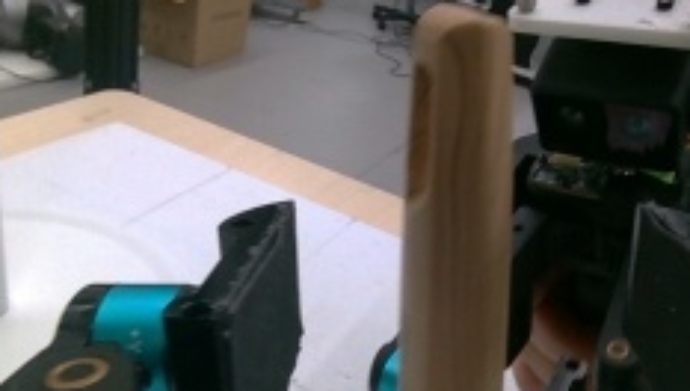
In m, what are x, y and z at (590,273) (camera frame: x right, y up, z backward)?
(0.081, -0.026, -0.205)

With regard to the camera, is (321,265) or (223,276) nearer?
(223,276)

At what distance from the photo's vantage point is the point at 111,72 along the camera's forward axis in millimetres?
1400

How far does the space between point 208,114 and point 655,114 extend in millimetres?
2267

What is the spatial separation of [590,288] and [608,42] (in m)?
0.081

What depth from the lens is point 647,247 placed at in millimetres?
92

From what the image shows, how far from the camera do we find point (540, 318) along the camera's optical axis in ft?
0.713

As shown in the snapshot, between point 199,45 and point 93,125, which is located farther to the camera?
point 199,45

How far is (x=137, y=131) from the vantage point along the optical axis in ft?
2.023

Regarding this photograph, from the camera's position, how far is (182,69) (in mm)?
2682

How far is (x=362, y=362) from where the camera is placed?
1.292 ft

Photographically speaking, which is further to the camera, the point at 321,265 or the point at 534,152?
the point at 321,265

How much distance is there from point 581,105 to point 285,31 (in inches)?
134.63

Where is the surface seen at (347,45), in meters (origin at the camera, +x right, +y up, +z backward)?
(0.027, 0.798, -3.491)

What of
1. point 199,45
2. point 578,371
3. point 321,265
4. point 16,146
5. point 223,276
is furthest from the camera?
point 199,45

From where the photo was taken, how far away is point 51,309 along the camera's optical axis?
37.3 cm

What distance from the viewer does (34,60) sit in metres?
2.374

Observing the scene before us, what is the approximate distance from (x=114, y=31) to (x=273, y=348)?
139.5 centimetres

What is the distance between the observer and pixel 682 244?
0.082 m

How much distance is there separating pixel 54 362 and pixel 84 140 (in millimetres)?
552

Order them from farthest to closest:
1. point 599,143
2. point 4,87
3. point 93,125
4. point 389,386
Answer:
point 4,87, point 93,125, point 599,143, point 389,386

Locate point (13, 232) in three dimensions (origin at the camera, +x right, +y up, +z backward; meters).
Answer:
(-0.211, -0.024, -0.430)
